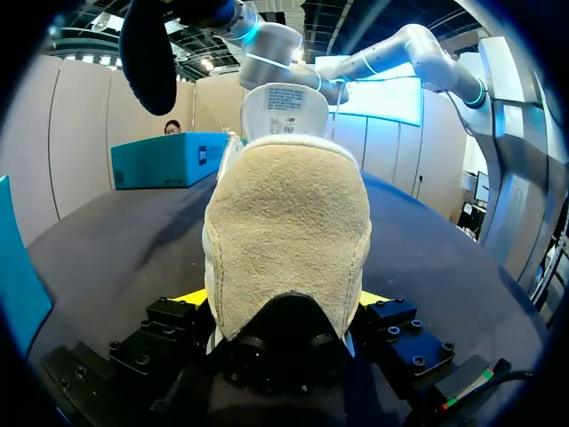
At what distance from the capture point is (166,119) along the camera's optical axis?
1986 millimetres

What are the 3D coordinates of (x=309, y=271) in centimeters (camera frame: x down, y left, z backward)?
(2.0, -1.0, -7.0)

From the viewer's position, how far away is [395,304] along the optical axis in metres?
0.075

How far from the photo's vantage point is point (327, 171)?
0.220 ft

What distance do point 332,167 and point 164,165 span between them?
18.83 inches

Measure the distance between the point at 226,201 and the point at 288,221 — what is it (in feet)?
0.083

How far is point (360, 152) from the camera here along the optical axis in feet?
6.651

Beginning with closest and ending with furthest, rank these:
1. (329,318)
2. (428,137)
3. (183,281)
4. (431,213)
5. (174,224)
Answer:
(329,318) → (183,281) → (174,224) → (431,213) → (428,137)

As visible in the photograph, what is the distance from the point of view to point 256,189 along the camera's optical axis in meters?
0.068

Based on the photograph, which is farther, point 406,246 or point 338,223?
point 406,246

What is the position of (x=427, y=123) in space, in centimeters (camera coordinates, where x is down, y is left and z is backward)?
(-122.8, -186.9, -165.7)

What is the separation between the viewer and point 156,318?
0.208 ft

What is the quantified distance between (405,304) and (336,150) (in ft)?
0.267

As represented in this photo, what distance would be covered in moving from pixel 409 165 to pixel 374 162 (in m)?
0.523

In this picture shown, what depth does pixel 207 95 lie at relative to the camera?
216.3 centimetres

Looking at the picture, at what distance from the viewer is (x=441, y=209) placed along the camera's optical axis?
6.717 feet

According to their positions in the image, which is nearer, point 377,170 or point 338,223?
point 338,223
